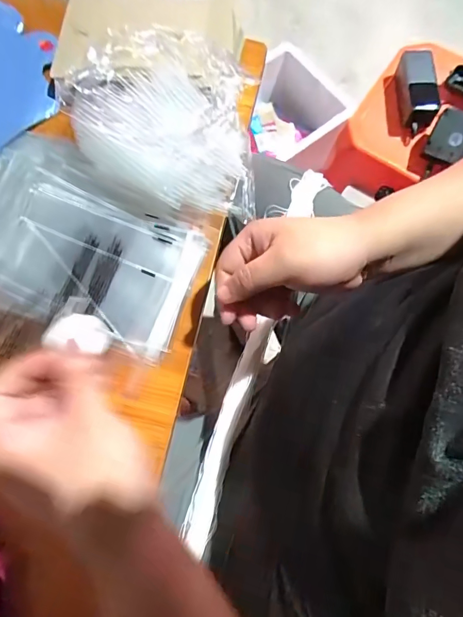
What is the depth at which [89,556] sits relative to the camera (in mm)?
239

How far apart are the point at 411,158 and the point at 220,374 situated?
683mm

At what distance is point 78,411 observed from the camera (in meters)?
0.256

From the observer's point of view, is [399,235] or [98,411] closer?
[98,411]

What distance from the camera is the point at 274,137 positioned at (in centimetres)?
120.1

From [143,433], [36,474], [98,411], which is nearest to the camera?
[36,474]

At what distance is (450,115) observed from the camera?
0.671 meters

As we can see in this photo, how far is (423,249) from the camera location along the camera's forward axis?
0.348 meters

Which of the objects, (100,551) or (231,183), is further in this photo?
(231,183)

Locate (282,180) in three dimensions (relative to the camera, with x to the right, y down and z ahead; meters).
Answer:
(0.074, -0.185, 0.591)

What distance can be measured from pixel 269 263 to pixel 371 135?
56.6cm

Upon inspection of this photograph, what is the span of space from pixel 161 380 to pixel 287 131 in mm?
1020

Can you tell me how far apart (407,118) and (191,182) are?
516 mm

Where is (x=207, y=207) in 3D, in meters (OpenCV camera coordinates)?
(-0.024, -0.103, 0.415)

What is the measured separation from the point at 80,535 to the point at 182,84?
1.330ft

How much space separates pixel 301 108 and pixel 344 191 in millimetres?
571

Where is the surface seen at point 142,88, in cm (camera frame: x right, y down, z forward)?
(-9.2, -22.6, 42.0)

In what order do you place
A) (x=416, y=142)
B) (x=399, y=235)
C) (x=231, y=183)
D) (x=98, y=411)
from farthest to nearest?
1. (x=416, y=142)
2. (x=231, y=183)
3. (x=399, y=235)
4. (x=98, y=411)

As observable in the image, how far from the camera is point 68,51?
0.454 metres

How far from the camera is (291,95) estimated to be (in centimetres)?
122.6

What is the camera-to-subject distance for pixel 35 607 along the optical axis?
0.330 meters

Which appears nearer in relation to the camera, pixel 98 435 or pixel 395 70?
pixel 98 435

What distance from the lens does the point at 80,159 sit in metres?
0.440
